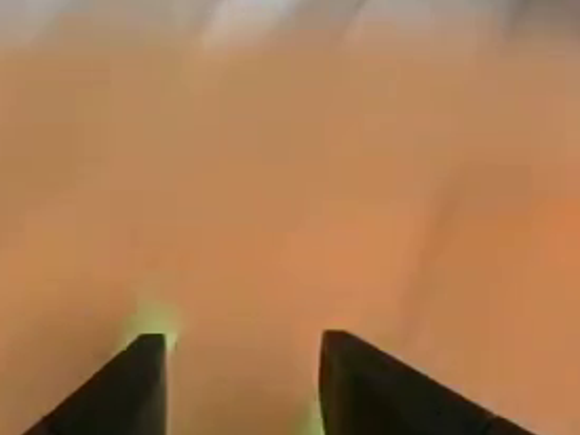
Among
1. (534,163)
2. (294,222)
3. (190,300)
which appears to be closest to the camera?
(190,300)

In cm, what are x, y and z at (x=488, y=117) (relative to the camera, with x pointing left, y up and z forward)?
(-6.7, 3.4, 25.3)

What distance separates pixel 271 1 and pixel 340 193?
8.2 cm

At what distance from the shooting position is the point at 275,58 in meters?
0.240

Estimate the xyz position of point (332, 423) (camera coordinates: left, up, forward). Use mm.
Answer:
(-6, -30, 101)

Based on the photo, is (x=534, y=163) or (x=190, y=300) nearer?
(x=190, y=300)

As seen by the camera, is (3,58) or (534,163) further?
(534,163)

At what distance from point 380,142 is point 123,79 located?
86 millimetres

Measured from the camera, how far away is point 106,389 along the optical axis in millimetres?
81

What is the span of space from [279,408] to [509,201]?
107 millimetres

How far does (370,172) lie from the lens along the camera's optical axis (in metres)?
0.226

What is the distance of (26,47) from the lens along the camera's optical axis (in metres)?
0.214

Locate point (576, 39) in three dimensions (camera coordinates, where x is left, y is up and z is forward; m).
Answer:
(-0.110, 0.069, 0.289)

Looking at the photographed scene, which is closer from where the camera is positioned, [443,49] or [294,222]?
[294,222]

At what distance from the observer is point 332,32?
254 mm

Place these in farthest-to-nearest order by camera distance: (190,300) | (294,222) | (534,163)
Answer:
(534,163) > (294,222) > (190,300)

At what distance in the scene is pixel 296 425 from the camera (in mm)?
175

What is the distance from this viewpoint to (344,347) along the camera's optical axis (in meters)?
0.102

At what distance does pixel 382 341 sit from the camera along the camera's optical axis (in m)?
0.195

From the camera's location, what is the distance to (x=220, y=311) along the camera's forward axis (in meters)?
0.186

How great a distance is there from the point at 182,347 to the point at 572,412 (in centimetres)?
10.9

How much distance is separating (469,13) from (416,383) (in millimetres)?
221

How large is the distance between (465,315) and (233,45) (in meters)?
0.116
